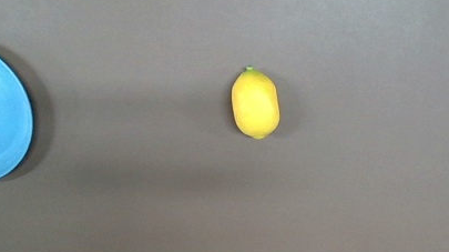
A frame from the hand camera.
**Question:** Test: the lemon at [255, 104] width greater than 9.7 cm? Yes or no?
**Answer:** no

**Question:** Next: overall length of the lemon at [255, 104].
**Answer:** Maybe 8.7 cm.

